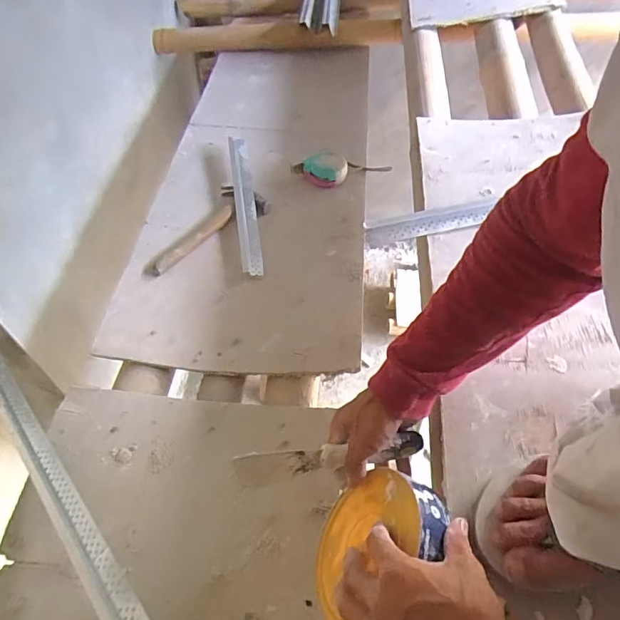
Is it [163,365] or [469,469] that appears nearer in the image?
[469,469]

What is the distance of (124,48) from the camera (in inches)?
48.30

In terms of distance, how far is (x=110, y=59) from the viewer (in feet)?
3.84

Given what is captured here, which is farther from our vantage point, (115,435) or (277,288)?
(277,288)

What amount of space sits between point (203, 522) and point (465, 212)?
1.758 ft

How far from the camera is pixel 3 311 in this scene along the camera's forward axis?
29.91 inches

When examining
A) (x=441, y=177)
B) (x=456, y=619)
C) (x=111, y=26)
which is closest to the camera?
(x=456, y=619)

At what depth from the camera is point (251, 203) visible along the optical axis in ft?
3.08

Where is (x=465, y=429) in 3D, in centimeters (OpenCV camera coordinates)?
(15.5, 11.9, 46.5)

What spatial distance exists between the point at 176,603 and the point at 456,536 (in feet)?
1.12

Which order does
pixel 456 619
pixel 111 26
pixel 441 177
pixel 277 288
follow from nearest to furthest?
pixel 456 619 < pixel 441 177 < pixel 277 288 < pixel 111 26

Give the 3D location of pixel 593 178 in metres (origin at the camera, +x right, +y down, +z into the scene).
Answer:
(0.174, -0.081, 0.285)

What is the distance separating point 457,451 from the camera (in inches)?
17.90

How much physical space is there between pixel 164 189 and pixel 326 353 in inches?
20.72

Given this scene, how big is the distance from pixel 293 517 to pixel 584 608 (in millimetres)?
330

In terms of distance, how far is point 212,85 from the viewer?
1251 mm

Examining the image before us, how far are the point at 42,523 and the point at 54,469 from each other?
2.52 inches

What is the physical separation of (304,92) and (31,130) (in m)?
0.75

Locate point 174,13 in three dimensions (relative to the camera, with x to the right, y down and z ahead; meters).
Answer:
(-0.434, -0.951, 1.492)

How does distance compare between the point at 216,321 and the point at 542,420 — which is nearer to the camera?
the point at 542,420

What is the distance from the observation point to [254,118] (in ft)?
3.94

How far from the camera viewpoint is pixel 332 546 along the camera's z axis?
0.46 m

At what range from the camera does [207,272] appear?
0.83 m
